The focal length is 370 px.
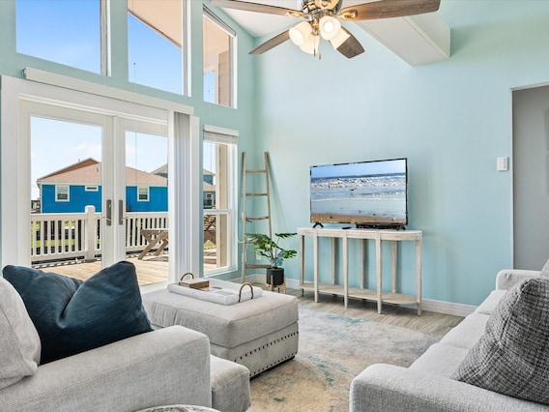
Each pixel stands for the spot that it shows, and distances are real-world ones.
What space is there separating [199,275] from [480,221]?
3.14 metres

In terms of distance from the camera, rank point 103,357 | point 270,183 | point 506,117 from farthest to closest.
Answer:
point 270,183
point 506,117
point 103,357

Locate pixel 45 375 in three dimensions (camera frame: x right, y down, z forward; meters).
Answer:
(-0.64, 0.47, 1.02)

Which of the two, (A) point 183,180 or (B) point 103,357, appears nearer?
(B) point 103,357

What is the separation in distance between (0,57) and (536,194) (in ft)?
18.0

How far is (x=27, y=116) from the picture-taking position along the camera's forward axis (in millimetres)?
3325

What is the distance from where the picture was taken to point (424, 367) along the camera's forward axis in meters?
1.50

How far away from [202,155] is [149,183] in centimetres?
80

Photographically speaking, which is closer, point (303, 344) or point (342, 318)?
point (303, 344)

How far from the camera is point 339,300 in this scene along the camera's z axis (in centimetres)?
444

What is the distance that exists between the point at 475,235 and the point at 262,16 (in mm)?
3702

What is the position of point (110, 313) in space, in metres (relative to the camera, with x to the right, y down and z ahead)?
(-0.55, 0.36, 1.24)

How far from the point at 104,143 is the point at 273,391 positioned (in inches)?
118

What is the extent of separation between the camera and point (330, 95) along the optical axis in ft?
15.4

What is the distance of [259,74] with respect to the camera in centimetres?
545

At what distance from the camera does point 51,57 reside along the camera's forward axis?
133 inches

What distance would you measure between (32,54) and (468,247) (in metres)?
4.44

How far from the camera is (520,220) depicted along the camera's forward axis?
14.5ft

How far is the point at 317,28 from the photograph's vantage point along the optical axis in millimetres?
2440

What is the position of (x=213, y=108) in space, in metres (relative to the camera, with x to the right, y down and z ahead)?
(-0.80, -1.27, 4.86)

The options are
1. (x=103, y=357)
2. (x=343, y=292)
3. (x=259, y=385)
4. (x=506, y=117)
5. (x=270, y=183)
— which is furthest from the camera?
(x=270, y=183)

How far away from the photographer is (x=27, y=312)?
113 centimetres

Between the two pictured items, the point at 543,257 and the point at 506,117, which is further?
the point at 543,257
